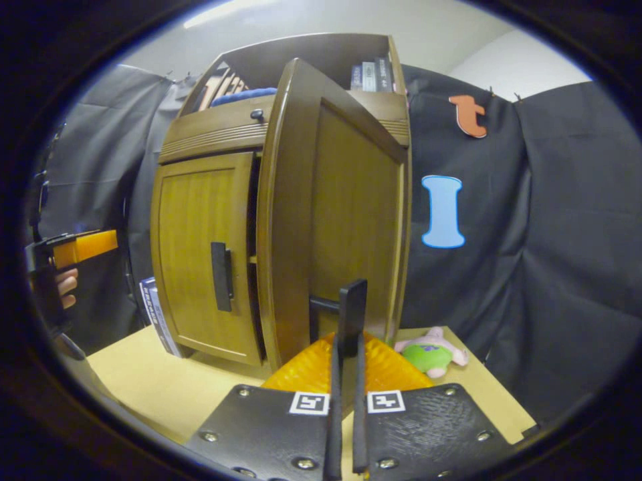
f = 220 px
From the viewpoint of this photo, the spot at [496, 284] is 70 cm away.
Looking through the camera, the spot at [257, 183] is about 38 cm away.
The straight-line distance between the spot at [205, 262] and the spot at [477, 288] is 98 cm.
